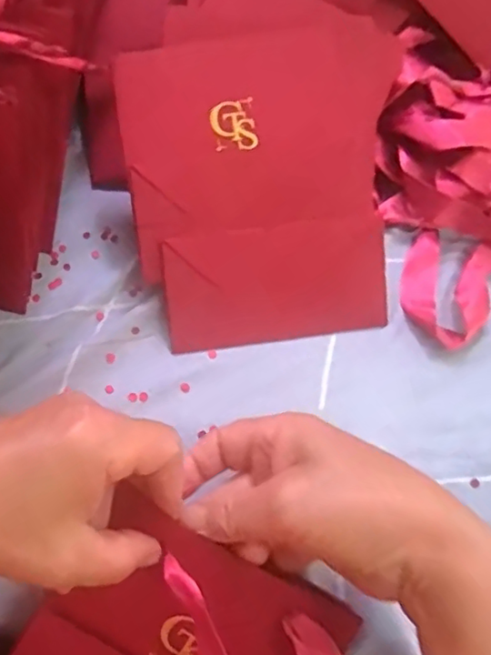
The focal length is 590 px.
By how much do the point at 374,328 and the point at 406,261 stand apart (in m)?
0.059

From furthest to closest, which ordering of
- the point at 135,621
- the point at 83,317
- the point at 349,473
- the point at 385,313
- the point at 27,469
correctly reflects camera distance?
the point at 385,313 > the point at 83,317 > the point at 135,621 > the point at 349,473 > the point at 27,469

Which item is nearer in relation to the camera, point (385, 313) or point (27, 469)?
point (27, 469)

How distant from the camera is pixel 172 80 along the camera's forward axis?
0.369 m

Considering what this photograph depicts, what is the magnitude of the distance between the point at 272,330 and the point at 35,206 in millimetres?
162

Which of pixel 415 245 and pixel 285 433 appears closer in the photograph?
pixel 285 433

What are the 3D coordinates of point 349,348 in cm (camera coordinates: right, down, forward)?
(6.2, 1.5, 38.6)

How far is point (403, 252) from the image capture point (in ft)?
1.402

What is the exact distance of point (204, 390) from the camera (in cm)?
35.7

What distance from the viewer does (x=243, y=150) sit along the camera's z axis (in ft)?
1.226

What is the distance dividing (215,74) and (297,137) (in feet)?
0.212

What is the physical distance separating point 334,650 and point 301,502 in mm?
85

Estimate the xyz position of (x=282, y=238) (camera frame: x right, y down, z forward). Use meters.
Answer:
(0.019, -0.054, 0.376)

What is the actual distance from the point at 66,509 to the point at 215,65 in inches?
11.49

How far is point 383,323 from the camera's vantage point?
15.54 inches

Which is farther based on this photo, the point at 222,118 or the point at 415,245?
the point at 415,245

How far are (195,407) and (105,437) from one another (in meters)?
0.130

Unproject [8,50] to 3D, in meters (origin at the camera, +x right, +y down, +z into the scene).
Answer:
(-0.111, -0.128, 0.266)

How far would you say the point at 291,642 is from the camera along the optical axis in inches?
10.33

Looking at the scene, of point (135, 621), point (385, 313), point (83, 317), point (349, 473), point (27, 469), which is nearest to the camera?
point (27, 469)

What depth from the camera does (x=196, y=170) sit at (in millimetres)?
361

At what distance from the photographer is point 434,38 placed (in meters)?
0.464

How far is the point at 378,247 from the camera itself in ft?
1.295
